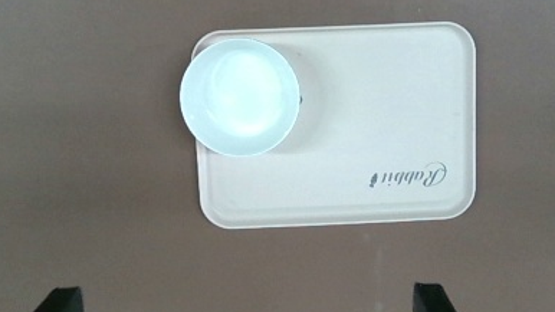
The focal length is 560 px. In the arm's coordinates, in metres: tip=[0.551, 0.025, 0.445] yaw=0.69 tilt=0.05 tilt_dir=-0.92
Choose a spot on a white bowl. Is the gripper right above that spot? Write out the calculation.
White bowl: at (239, 89)
Going straight down, the gripper lands at: (277, 90)
Error right in the image ~ -0.041 m
Error up in the image ~ 0.001 m
Image right, in the arm's axes = (cos(yaw), sin(yaw)) = (cos(0.69), sin(0.69)) = (0.771, 0.637)
Image up, in the arm's axes = (-sin(yaw), cos(yaw)) = (-0.637, 0.771)
Move = error right * image right + error up * image up = -0.041 * (0.771, 0.637) + 0.001 * (-0.637, 0.771) = (-0.032, -0.025) m
New position = tip + move = (0.551, 0.025) + (-0.032, -0.025) = (0.519, 0.000) m
Length of the move = sqrt((-0.032)**2 + (-0.025)**2) = 0.041 m
Lined up (within 0.02 m)? 0.041 >= 0.02, so no
